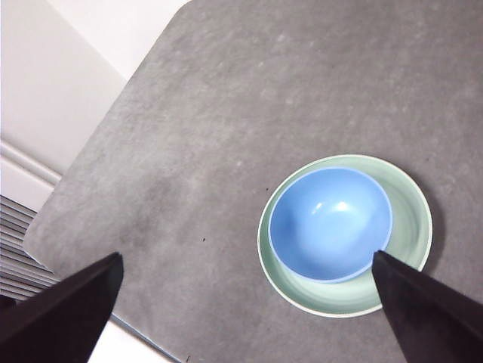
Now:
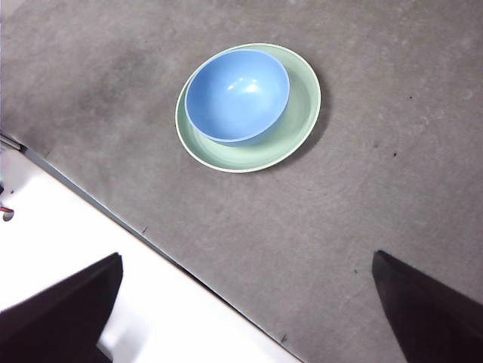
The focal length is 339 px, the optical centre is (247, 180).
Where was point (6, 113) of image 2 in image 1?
[61, 261]
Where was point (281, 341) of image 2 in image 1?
out of view
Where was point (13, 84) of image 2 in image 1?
[66, 233]
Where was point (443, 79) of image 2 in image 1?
[457, 132]
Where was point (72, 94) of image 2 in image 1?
[114, 231]
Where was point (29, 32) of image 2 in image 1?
[78, 185]
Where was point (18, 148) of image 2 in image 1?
hidden
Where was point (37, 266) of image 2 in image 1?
out of view
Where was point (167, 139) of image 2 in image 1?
[198, 256]
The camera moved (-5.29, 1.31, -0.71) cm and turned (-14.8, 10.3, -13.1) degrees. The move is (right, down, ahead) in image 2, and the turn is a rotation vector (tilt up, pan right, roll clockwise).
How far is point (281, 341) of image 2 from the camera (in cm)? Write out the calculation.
Match in image 1: out of view, so can't triangulate
Depth by eye ≈ 36.6 cm
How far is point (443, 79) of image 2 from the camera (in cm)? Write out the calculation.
Match in image 1: (457, 132)
Lens distortion: small
With the camera's turn undone = (457, 132) rotated by (14.8, -10.3, 13.1) degrees = (403, 89)
Disparity in x = 403 - 443 = -40 px
Pixels from centre = 403 - 247 = 156 px
Depth = (focal length × move right - pixels from centre × move ahead) / disparity = (339 × (-5.29) - 156 × (-0.71)) / (-40) = (-1793.31 - (-110.76)) / (-40) = -1682.55 / (-40) = 42.1 cm
